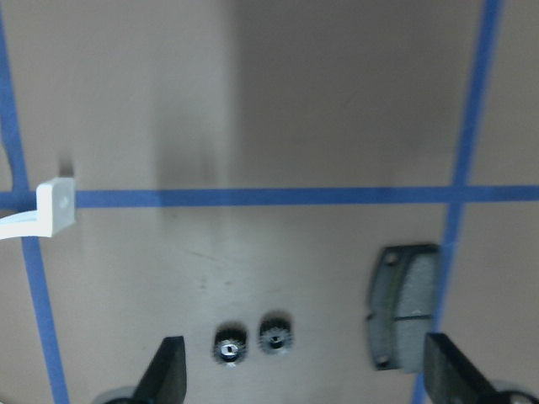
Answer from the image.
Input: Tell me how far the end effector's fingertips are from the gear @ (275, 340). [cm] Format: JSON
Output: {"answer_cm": 8.7}
